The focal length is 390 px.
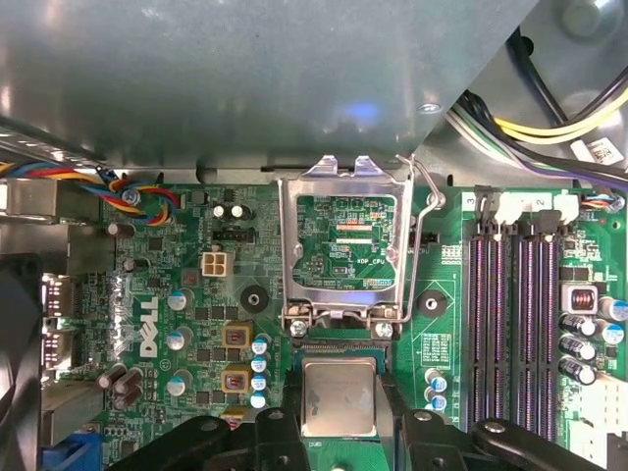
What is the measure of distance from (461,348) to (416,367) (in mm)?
20

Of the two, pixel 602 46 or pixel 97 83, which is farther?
pixel 602 46

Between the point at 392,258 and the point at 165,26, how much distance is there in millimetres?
116

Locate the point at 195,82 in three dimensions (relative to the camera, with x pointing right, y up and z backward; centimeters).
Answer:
(-2.6, 3.5, -8.5)

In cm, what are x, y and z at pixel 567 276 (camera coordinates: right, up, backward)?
(10.6, -1.5, -16.0)

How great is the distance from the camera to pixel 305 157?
15.4 centimetres

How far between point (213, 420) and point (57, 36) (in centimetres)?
9.7

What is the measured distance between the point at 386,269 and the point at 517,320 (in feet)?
0.19

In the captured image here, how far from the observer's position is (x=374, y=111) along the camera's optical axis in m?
0.10

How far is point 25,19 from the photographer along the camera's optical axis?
62 mm

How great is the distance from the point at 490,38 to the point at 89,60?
0.244 feet

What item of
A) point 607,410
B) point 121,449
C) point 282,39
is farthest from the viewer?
point 121,449

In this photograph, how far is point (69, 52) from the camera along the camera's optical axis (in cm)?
7.3

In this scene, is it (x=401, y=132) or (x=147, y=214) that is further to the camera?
(x=147, y=214)

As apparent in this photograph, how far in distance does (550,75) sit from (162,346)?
21.0cm

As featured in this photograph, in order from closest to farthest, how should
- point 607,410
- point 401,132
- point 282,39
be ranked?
point 282,39 < point 401,132 < point 607,410

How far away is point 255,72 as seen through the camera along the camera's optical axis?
0.259ft

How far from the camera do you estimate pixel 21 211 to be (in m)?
0.14

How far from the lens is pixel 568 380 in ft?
0.53

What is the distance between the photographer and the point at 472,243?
0.16 metres

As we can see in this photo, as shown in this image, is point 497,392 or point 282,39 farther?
point 497,392

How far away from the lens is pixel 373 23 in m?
0.06

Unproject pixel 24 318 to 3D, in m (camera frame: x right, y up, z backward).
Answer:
(-0.086, -0.023, -0.114)
